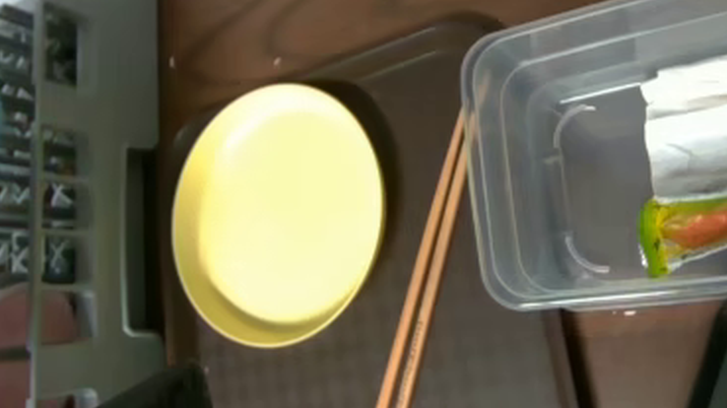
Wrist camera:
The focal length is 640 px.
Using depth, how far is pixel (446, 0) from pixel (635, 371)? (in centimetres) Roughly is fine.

27

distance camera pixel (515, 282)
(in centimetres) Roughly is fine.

29

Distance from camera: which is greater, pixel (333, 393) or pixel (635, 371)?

pixel (333, 393)

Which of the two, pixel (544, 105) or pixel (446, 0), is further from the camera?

pixel (446, 0)

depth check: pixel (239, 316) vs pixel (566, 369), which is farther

pixel (239, 316)

